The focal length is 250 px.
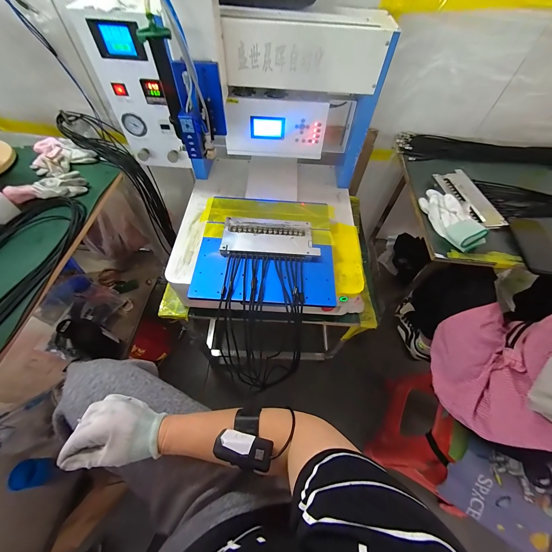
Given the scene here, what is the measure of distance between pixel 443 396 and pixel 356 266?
36.5cm

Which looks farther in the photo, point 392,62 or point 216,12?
point 392,62

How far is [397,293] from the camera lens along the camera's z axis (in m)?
1.061

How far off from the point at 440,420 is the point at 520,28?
1.023 m

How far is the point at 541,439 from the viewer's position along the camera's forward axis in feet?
1.496

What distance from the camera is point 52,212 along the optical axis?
574 millimetres

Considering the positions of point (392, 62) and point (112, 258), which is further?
point (112, 258)

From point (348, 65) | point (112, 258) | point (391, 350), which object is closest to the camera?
point (348, 65)

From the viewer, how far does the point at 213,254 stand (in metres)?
0.560

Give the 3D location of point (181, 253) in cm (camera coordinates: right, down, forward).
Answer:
(-22.9, -5.5, 60.8)

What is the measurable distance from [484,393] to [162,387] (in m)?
0.652

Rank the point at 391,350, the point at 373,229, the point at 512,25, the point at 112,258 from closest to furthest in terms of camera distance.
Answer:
the point at 512,25
the point at 112,258
the point at 373,229
the point at 391,350

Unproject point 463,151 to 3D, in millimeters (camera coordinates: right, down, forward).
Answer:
(630, -420, 846)

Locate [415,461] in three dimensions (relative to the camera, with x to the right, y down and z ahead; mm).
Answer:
(444, 591, 799)

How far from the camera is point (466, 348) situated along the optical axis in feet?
1.904

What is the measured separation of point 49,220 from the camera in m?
0.563

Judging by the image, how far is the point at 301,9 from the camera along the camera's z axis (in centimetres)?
50.8

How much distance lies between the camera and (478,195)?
65.2 cm

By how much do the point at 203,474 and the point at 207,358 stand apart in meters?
0.801

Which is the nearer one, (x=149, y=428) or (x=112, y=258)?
(x=149, y=428)

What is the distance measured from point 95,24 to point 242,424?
2.514 feet

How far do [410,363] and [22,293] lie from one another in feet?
3.774

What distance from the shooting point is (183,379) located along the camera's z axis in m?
1.139
